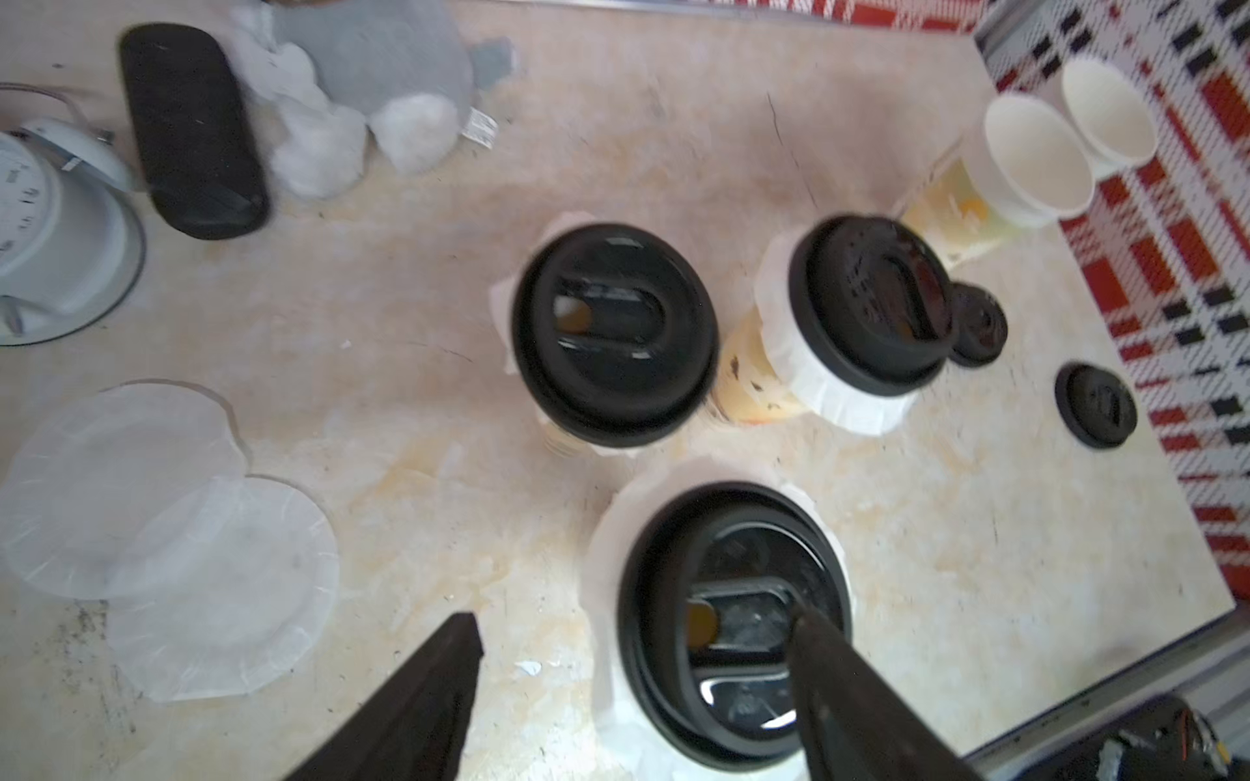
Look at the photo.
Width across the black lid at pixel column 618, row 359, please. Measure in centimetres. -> About 7.9 cm across.
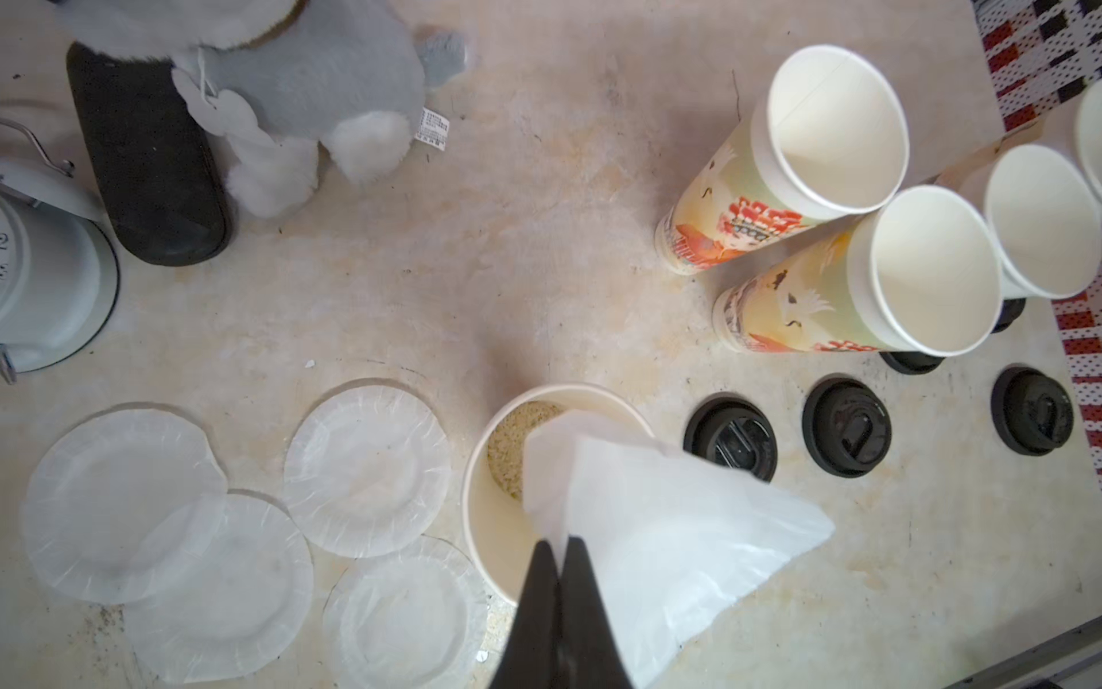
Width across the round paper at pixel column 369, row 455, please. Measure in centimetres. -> About 12.1 cm across.
